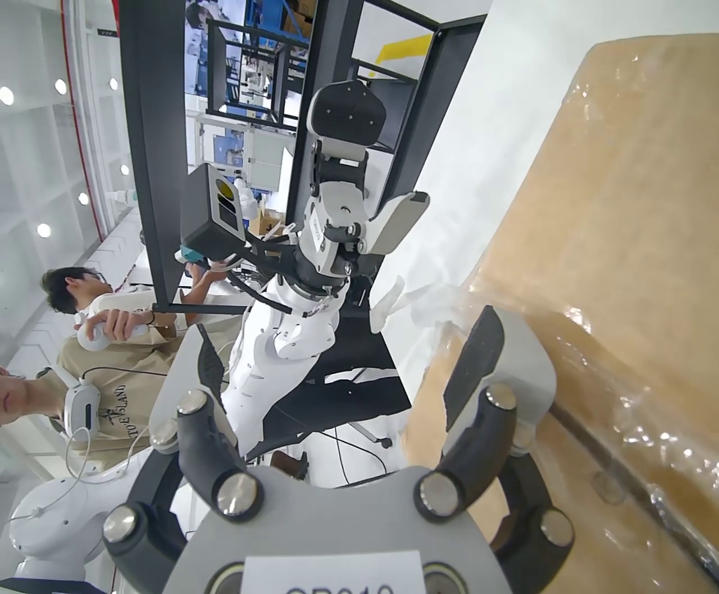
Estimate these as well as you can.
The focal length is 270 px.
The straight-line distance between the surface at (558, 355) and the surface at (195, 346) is 13 cm.
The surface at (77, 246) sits 415 cm from the camera.
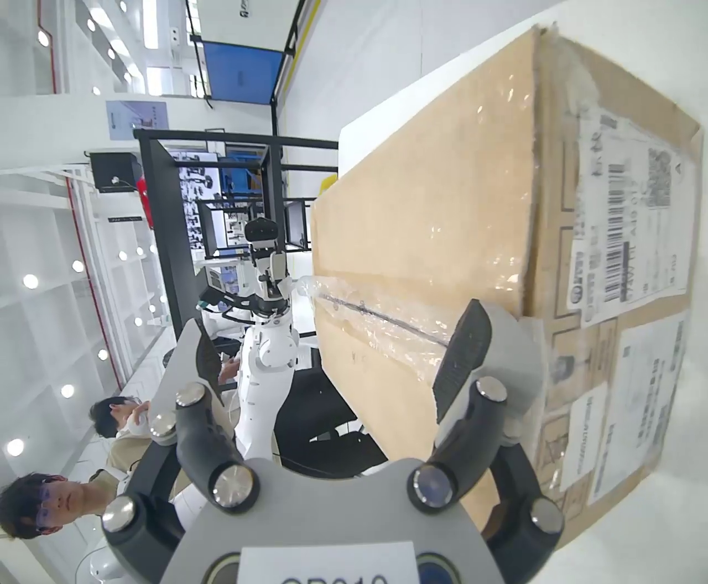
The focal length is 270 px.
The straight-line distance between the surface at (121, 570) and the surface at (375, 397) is 59 cm.
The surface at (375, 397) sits 23 cm from the camera.
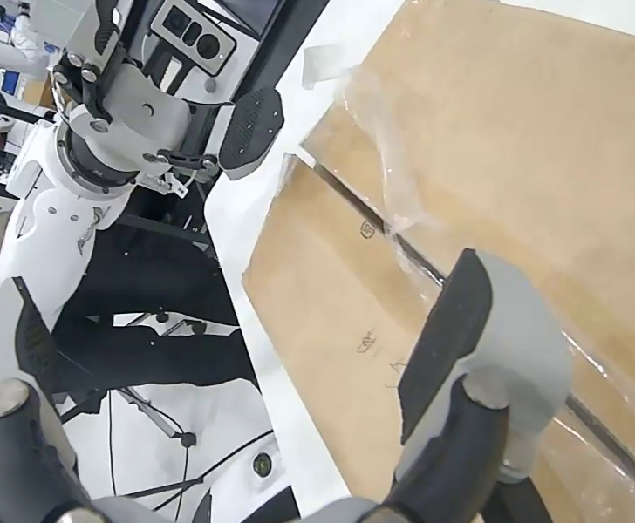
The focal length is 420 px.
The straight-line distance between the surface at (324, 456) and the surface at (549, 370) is 43 cm.
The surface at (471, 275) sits 10 cm from the camera.
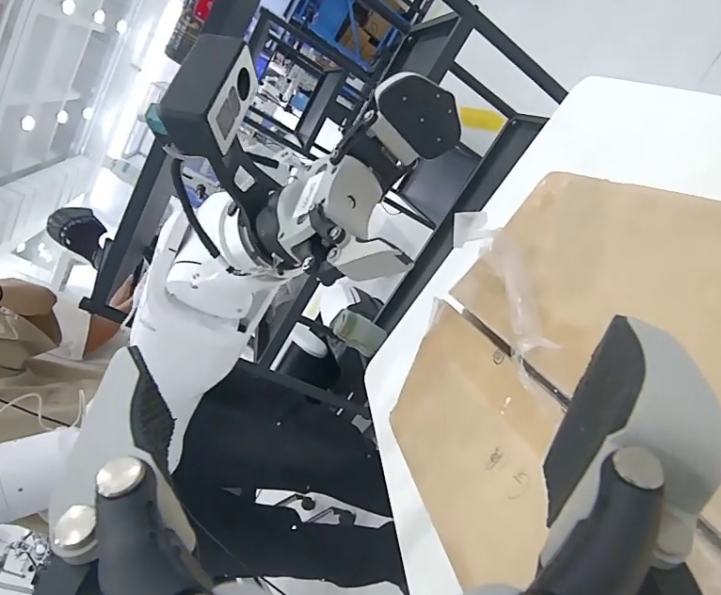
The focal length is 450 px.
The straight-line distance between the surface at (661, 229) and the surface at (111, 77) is 618 cm.
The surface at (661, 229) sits 23 cm from the camera.
